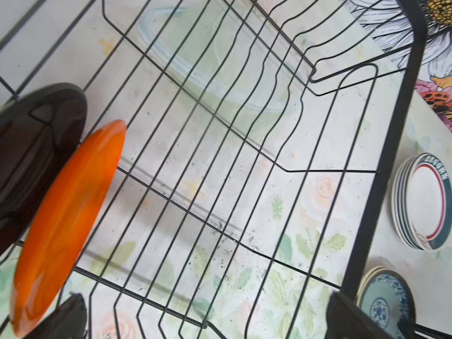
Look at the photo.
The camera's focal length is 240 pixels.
[request] If this photo were rotated 90 degrees clockwise, would the orange plate @ (70, 207) end up nearer the bottom or top?
1. top
2. bottom
[reply] 1
[request] If this photo were rotated 180 degrees, which side would the orange plate @ (70, 207) be on, right or left?
1. right
2. left
[reply] 1
